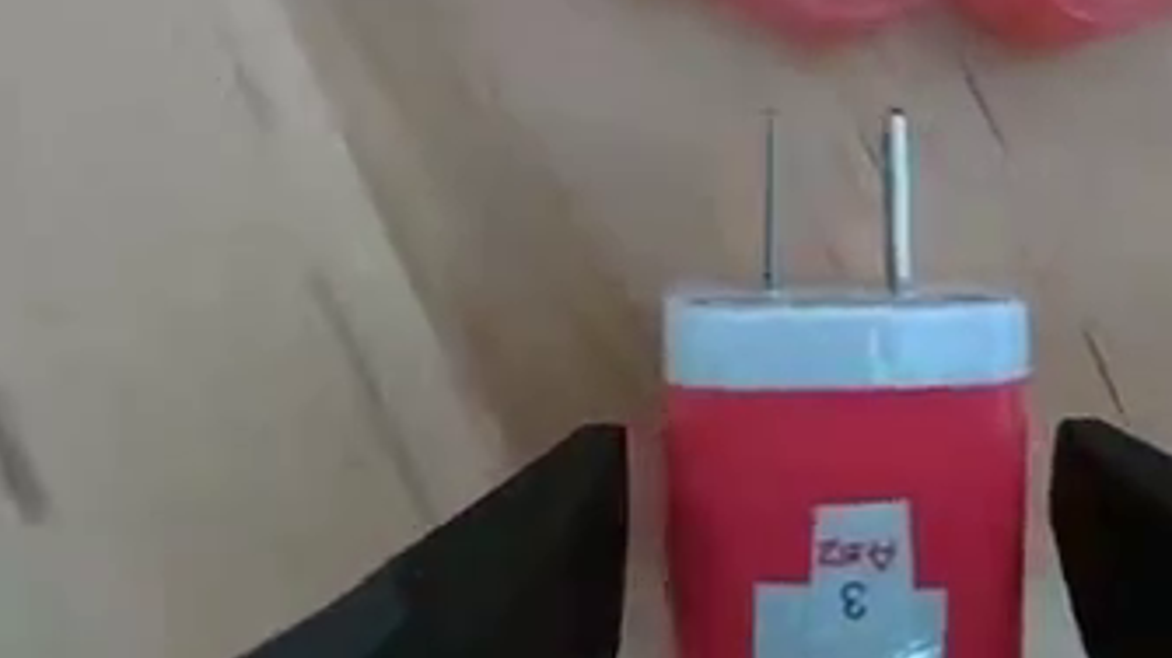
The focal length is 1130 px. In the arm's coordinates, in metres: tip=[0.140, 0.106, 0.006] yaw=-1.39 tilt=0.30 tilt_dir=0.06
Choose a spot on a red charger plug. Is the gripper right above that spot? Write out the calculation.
Red charger plug: pixel (851, 544)
Where the gripper would land: (843, 458)
Gap right in the picture ≈ -0.001 m
Gap up in the picture ≈ -0.004 m
Picture right, in the arm's axes = (cos(yaw), sin(yaw)) = (cos(-1.39), sin(-1.39)) = (0.180, -0.984)
Picture up, in the arm's axes = (-sin(yaw), cos(yaw)) = (0.984, 0.180)
Move = gap right × picture right + gap up × picture up = -0.001 × (0.180, -0.984) + (-0.004) × (0.984, 0.180) = (-0.004, 0.000) m
Goal = tip + move = (0.140, 0.106) + (-0.004, 0.000) = (0.136, 0.106) m
Distance to move = √((-0.004)² + 0.000²) = 0.004 m
Lined up (within 0.02 m)? 0.004 < 0.02, so yes
